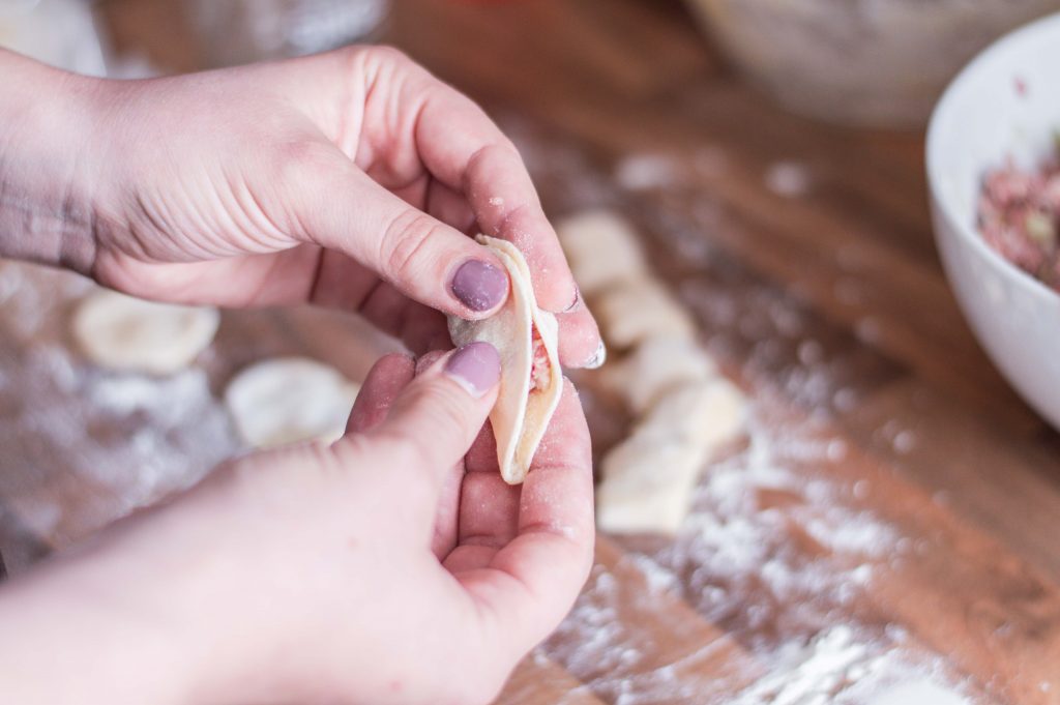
Q1. What depth would a depth sensor at the camera report for the dough round near x=142, y=332? Report lengths in inches. Tell me briefly.
A1. 30.7 in.

Q2. What's the distance to the spot at x=350, y=330 from the camera position? Report lengths in inches. Answer in a sentence.
A2. The spot at x=350, y=330 sits about 31.3 in away.

Q3. Which has the larger depth value, the spot at x=692, y=388 or the spot at x=262, y=473? Answer in a sentence.
A3. It's the spot at x=692, y=388.

Q4. If you stretched a string from the spot at x=350, y=330 straight to the dough round near x=142, y=332, how long would it be? Report lengths in inches. Answer in a sentence.
A4. The distance is about 4.0 in.

